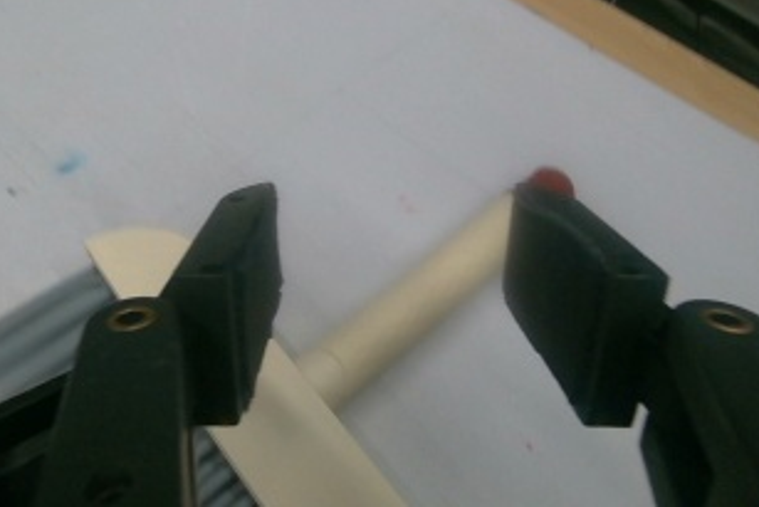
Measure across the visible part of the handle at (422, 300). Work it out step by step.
Physical size ≈ 2.2 cm
Edges: (404, 279), (441, 323)
Size in the image = √((441 − 404)² + (323 − 279)²) = 57 px
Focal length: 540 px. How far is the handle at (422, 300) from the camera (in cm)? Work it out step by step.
Depth = focal length × physical size ÷ size in the image = 540 × 2.2 ÷ 57 = 20.8 cm
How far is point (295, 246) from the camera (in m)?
0.215
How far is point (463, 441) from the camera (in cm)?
18.5
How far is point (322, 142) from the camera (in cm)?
24.7
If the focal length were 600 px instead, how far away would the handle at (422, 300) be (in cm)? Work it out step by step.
Depth = focal length × physical size ÷ size in the image = 600 × 2.2 ÷ 57 = 23.2 cm
